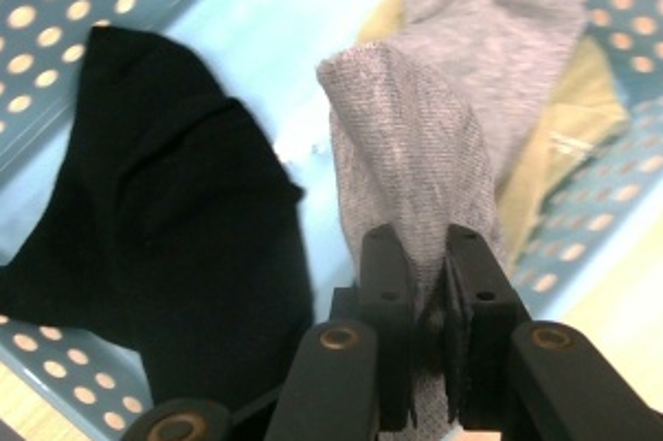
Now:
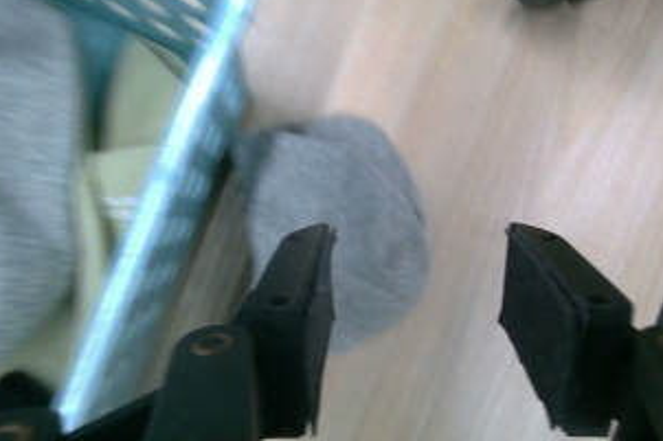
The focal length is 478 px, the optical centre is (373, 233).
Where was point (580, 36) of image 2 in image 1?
out of view
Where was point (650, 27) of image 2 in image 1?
out of view
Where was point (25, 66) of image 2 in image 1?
[540, 32]
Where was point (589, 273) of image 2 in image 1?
on the gripper
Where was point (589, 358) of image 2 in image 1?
on the gripper
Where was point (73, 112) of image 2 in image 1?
[558, 72]
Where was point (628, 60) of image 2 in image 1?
out of view
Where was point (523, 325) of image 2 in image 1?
on the gripper
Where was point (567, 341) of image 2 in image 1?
on the gripper
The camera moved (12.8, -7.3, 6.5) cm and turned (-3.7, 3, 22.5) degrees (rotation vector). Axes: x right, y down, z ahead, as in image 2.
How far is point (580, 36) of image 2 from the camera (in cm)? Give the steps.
In image 1: out of view, so can't triangulate
Depth by eye ≈ 20.4 cm
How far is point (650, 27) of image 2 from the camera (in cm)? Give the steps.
In image 1: out of view, so can't triangulate
Depth by eye ≈ 20.9 cm
